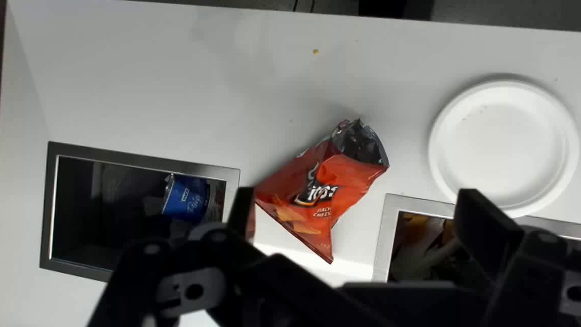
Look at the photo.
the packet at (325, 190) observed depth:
38cm.
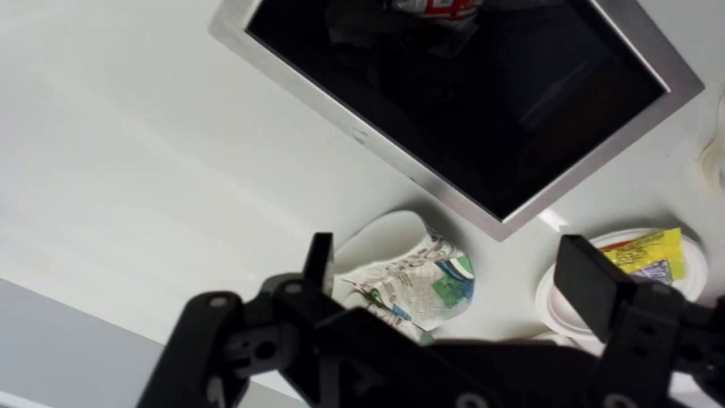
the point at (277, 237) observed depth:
39cm.
